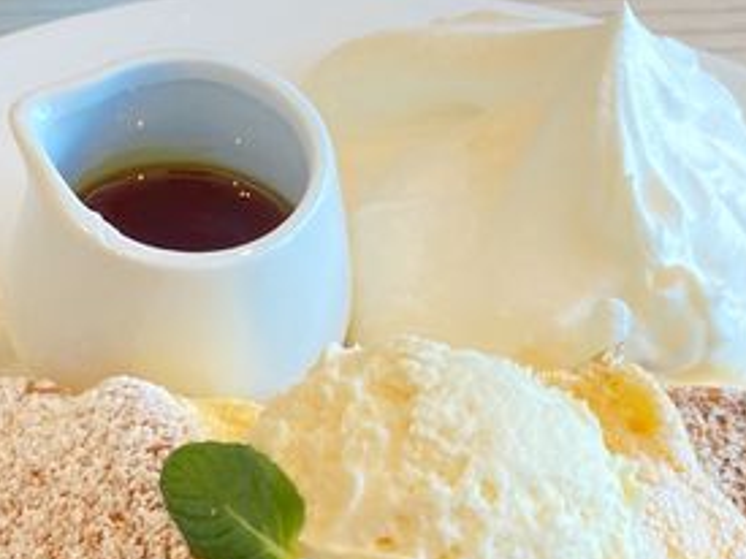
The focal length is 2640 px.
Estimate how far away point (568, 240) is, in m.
0.44
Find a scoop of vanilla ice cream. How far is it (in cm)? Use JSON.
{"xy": [432, 525], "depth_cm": 34.3}
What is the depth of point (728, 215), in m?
0.45
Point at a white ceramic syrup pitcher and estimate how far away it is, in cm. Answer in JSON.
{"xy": [166, 288], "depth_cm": 40.2}
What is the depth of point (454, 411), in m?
0.35
